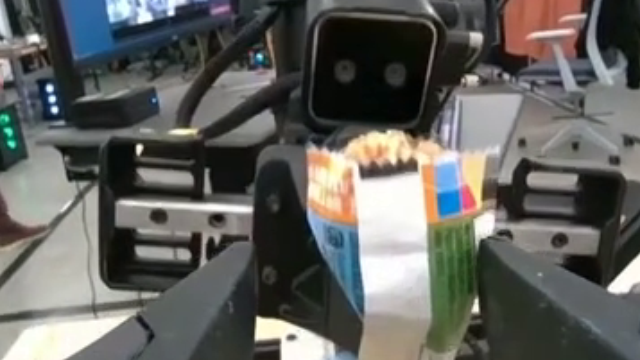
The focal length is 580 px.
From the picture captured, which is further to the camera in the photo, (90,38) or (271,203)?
(90,38)

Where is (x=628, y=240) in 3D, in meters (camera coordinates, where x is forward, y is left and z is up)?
(0.490, -0.257, -0.051)

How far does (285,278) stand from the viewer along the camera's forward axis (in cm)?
19.5

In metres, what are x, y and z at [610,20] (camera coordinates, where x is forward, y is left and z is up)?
(3.210, -1.616, 0.890)

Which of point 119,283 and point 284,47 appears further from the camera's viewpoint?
point 284,47

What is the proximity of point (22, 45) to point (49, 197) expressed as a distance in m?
2.129

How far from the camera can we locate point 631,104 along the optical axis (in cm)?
412.9

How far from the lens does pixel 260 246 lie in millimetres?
195

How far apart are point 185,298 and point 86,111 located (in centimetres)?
99.5

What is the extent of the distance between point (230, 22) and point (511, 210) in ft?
4.527

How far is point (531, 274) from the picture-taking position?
3.46 inches

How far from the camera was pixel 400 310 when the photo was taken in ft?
0.355

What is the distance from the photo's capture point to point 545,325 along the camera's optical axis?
3.22 inches

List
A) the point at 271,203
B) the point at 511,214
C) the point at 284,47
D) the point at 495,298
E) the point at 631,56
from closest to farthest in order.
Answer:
the point at 495,298 < the point at 271,203 < the point at 511,214 < the point at 284,47 < the point at 631,56

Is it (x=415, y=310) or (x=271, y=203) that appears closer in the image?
(x=415, y=310)

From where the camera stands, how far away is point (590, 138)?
3.460 meters

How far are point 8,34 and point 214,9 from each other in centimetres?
464.9

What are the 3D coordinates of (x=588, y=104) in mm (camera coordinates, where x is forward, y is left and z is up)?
(4249, -1965, 553)

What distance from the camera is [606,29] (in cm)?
322.0

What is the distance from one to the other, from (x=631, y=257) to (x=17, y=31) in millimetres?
5890

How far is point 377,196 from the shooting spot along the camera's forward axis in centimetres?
10.5

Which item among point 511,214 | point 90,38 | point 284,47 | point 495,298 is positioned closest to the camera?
point 495,298

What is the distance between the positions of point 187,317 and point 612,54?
12.072ft
